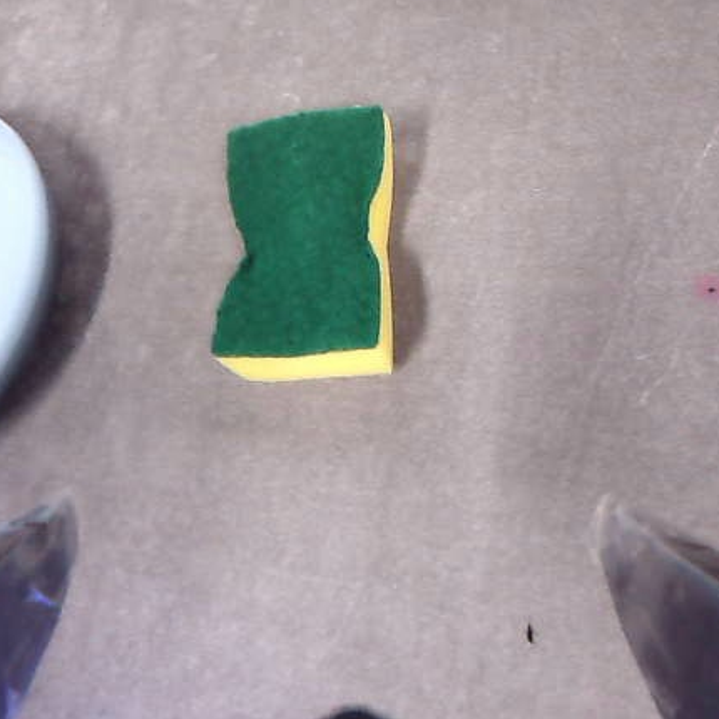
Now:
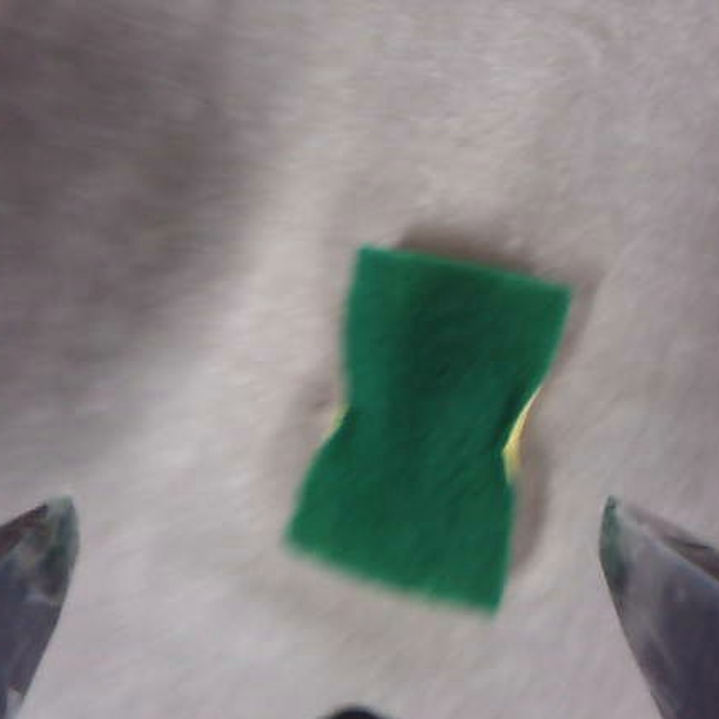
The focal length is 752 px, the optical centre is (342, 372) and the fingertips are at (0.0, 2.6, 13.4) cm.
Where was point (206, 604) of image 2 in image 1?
[182, 448]
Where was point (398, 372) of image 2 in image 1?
[273, 207]
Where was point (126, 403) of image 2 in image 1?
[88, 324]
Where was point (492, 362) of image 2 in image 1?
[341, 174]
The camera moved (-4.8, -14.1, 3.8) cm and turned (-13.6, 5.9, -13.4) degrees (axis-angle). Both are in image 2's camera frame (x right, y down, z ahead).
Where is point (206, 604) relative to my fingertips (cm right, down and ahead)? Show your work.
Match in image 1: (182, 448)
Lens distortion: small
With the camera's turn undone = (182, 448) rotated by (13.6, -5.9, 13.4) degrees = (105, 219)
Disparity in y = 219 - 604 = -385 px
Pixels from centre = 219 - 372 = -153 px
Depth = (focal length * move down - pixels from centre * move ahead) / disparity = (752 * (-14.1) - (-153) * 3.8) / (-385) = (-10603.2 - (-581.4)) / (-385) = -10021.8 / (-385) = 26.0 cm
Right of the camera = (x - centre x) * depth / focal length = (206 - 342) * 26.0 / 752 = -4.7 cm
Down from the camera = (y - centre y) * depth / focal length = (604 - 372) * 26.0 / 752 = 8.0 cm
From the fingertips = (right, down, depth) - fingertips = (-4.7, 8.0, 26.0) - (0.0, 2.6, 13.4) = (-4.7, 5.4, 12.6) cm
Would the fingertips close on that exact spot? no
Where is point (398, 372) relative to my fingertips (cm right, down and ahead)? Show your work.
Match in image 1: (273, 207)
Lens distortion: small
With the camera's turn undone = (273, 207) rotated by (13.6, -5.9, 13.4) degrees = (251, -19)
Disparity in y = -19 - 372 = -391 px
Pixels from centre = -19 - 372 = -391 px
Depth = (focal length * move down - pixels from centre * move ahead) / disparity = (752 * (-14.1) - (-391) * 3.8) / (-391) = (-10603.2 - (-1485.8)) / (-391) = -9117.4 / (-391) = 23.3 cm
Right of the camera = (x - centre x) * depth / focal length = (398 - 342) * 23.3 / 752 = 1.7 cm
Down from the camera = (y - centre y) * depth / focal length = (372 - 372) * 23.3 / 752 = 0.0 cm
From the fingertips = (right, down, depth) - fingertips = (1.7, 0.0, 23.3) - (0.0, 2.6, 13.4) = (1.7, -2.6, 9.9) cm
Would the fingertips close on that exact spot? no
